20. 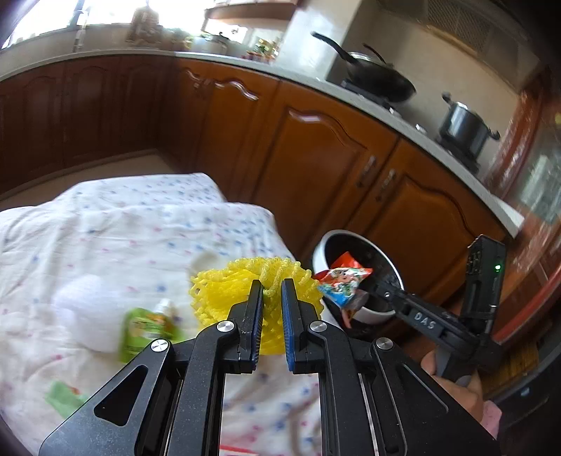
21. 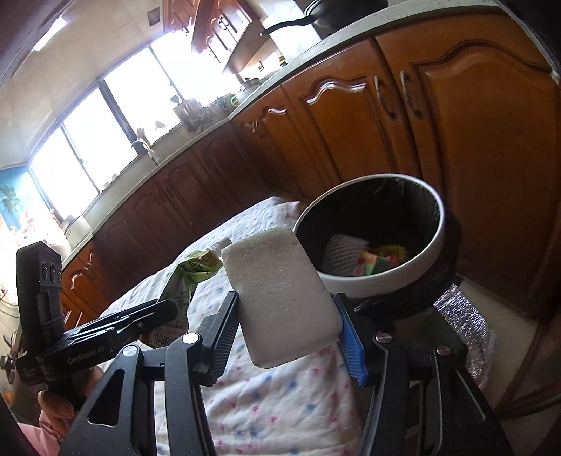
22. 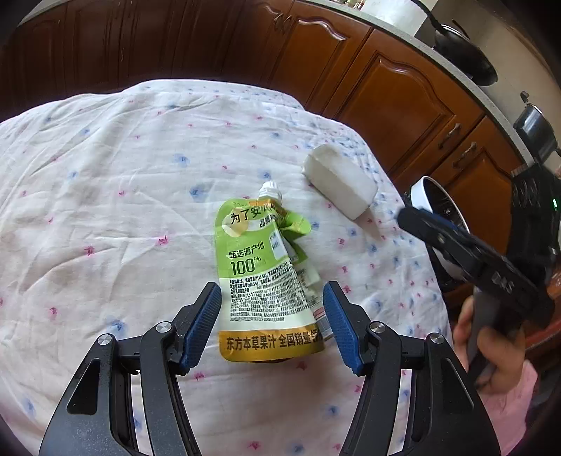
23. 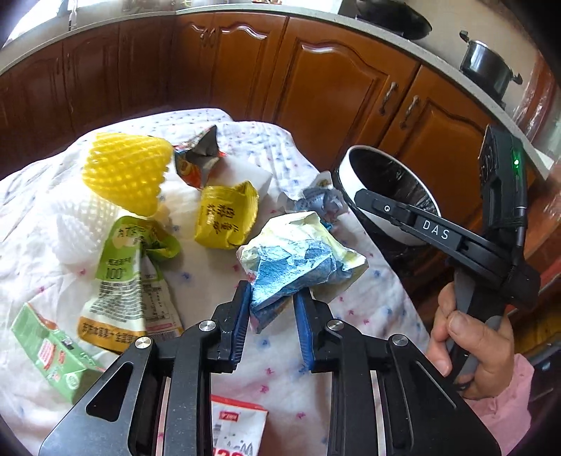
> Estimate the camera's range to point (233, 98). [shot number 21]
151.2 cm
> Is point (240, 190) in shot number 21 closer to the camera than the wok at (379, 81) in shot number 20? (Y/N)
N
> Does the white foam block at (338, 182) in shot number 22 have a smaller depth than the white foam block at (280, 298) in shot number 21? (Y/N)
N
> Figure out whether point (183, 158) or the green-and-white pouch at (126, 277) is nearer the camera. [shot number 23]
the green-and-white pouch at (126, 277)
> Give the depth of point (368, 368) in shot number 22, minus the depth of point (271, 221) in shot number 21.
-33.5 cm
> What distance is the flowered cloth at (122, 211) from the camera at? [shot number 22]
13.7 cm
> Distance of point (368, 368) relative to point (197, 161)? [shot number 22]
19.8 cm
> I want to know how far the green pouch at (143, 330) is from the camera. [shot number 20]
17.3 cm
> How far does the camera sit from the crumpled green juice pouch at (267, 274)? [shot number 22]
12.2 cm
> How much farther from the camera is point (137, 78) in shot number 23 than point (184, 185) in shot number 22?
73.5 cm
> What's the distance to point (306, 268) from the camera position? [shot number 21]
11.4 cm
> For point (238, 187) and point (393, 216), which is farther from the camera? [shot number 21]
point (238, 187)
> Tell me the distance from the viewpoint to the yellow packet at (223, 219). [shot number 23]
15.8 cm
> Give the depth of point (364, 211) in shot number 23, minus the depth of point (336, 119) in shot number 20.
-31.6 cm
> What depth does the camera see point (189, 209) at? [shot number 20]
35.8 cm
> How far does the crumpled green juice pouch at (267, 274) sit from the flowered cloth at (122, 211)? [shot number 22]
11.8 cm
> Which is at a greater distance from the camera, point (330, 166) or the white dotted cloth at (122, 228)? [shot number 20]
point (330, 166)
